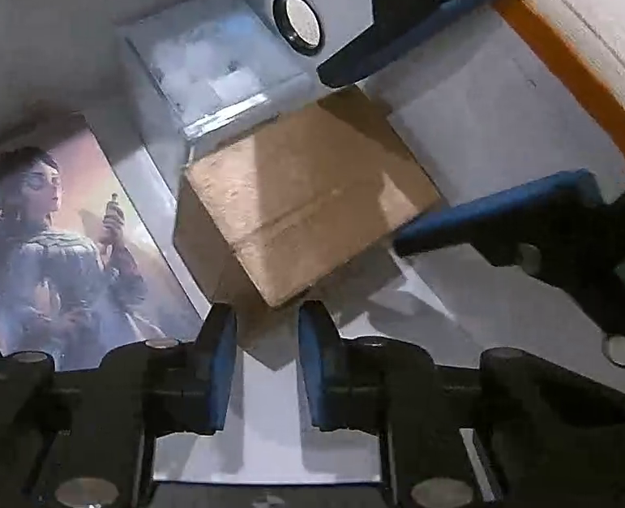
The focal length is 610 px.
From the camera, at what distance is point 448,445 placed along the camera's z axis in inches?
2.93

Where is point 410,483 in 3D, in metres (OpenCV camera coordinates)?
(0.012, 0.027, 0.068)

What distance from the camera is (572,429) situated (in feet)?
0.239

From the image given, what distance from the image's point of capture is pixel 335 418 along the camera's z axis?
101 millimetres

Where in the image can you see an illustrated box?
[58, 240]

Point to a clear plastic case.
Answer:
[212, 66]

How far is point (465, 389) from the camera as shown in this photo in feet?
0.306

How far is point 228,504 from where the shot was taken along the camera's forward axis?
0.210 feet

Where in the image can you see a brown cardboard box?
[306,212]

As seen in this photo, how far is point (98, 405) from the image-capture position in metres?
0.082

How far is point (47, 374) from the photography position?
88 millimetres

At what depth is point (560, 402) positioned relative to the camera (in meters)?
0.085
